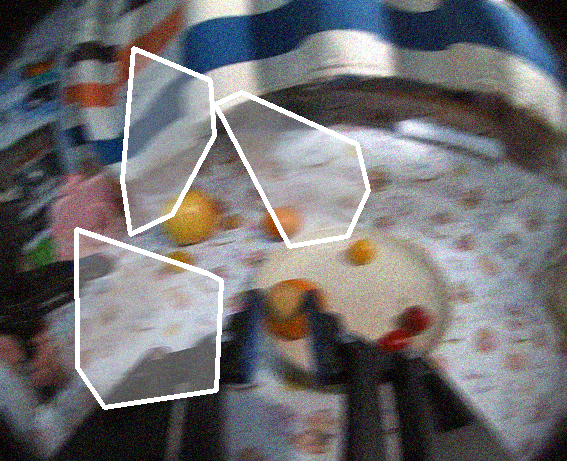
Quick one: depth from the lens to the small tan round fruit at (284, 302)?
4.4 inches.
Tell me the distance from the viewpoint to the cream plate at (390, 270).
I'd estimate 8.9 inches.
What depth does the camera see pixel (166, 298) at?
Estimated at 8.8 inches.
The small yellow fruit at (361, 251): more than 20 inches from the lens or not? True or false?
False
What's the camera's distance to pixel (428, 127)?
Roughly 7.1 inches.
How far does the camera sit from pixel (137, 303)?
It's about 8.6 inches away.
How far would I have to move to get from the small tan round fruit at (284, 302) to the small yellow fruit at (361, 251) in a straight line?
They're about 5.9 inches apart.
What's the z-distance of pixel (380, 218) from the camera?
Estimated at 10.6 inches.
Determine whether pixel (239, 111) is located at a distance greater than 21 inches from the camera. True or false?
False
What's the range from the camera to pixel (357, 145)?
Close to 8.7 inches.
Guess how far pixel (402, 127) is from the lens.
Its depth is about 7.7 inches.
